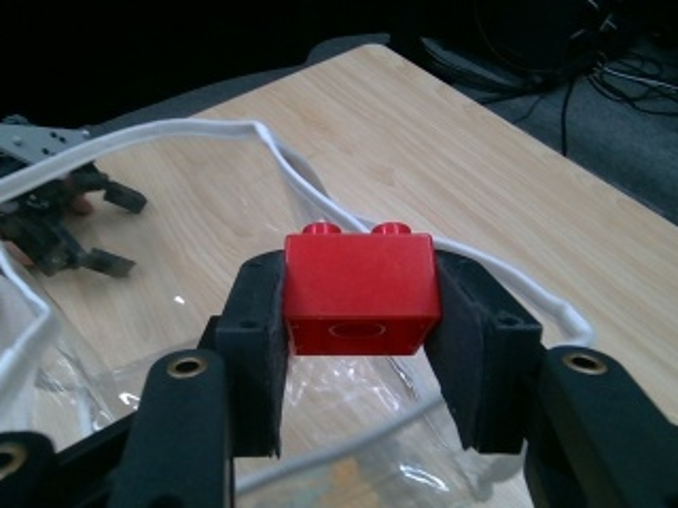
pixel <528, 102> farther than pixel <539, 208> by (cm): 114.3
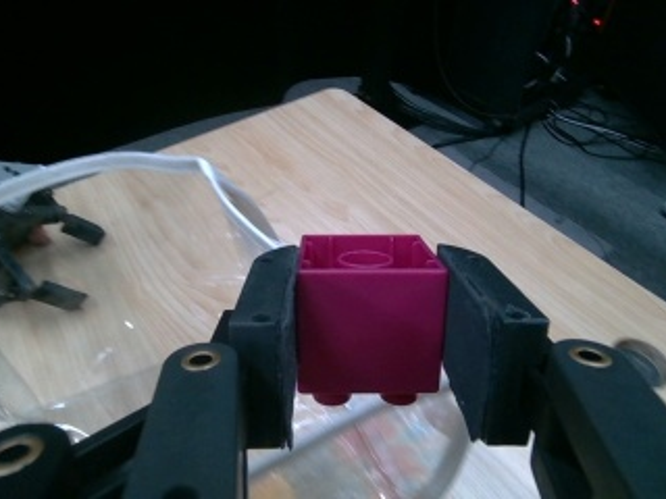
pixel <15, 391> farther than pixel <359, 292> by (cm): 27.4
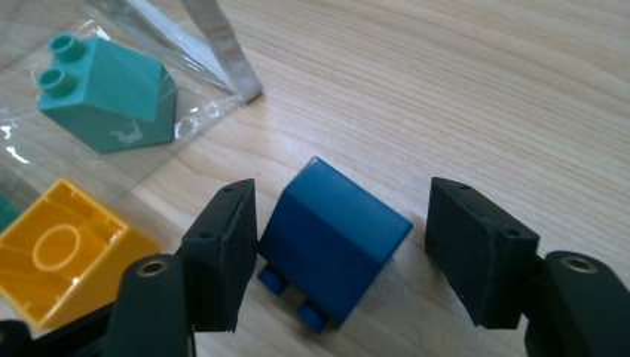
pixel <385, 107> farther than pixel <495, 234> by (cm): 6.7
